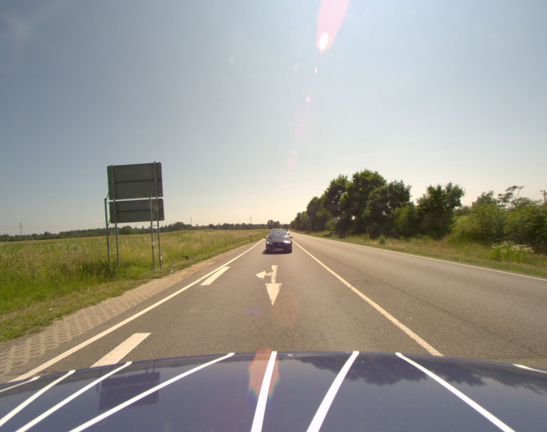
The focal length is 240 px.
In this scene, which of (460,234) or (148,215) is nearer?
(148,215)

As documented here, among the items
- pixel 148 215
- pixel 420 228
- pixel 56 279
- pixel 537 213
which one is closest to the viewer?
pixel 56 279

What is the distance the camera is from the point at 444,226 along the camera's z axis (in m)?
19.1

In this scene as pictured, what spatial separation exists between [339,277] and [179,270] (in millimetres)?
6478

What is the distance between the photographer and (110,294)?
657 centimetres

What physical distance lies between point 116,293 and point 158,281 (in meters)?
1.50

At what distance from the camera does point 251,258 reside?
1351 cm

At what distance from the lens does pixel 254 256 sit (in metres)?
14.7

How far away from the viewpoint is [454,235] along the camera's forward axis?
17094mm

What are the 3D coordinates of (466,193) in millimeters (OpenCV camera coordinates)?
(16175, -1815, 20263)

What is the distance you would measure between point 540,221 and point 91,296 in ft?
60.4

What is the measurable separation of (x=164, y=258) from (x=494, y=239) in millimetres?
18339

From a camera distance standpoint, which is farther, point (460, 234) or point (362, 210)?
point (362, 210)

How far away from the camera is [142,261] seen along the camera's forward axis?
11.4 meters

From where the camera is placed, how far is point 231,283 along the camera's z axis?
24.4ft

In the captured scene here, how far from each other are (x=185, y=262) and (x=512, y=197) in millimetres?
99992

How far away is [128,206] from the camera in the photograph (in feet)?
32.8

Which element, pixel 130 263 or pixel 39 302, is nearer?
pixel 39 302

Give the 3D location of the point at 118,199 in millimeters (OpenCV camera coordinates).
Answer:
(-6345, -647, 9994)

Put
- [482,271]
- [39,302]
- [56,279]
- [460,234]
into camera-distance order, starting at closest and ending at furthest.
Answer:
[39,302] → [56,279] → [482,271] → [460,234]

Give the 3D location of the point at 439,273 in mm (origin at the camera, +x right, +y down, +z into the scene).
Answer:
(5581, 1933, 7983)

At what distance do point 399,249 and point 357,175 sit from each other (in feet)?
75.0

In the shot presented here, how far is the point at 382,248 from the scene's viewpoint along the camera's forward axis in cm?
1683
